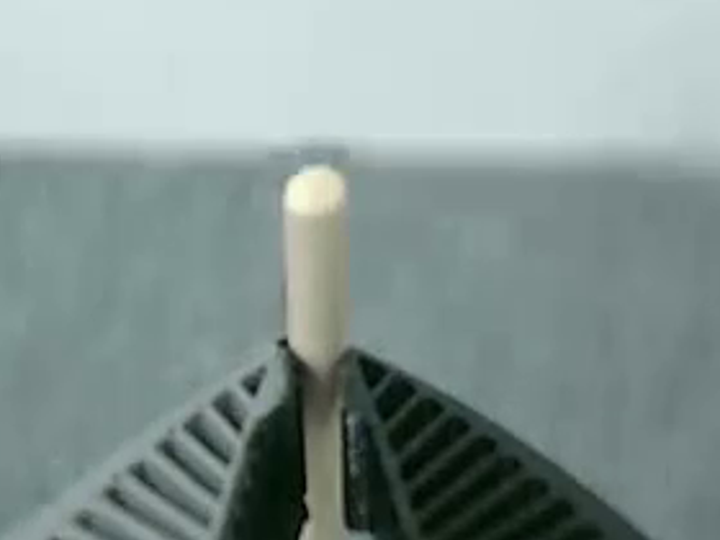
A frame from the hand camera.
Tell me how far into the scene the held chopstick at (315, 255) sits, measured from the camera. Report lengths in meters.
about 0.117 meters

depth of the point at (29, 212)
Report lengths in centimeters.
about 52.1 centimeters

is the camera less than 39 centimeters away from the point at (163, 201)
no

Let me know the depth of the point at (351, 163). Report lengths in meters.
about 0.532 meters

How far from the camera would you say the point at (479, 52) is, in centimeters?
about 51.6 centimeters

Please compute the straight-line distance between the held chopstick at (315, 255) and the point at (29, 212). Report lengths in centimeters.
about 42.8 centimeters

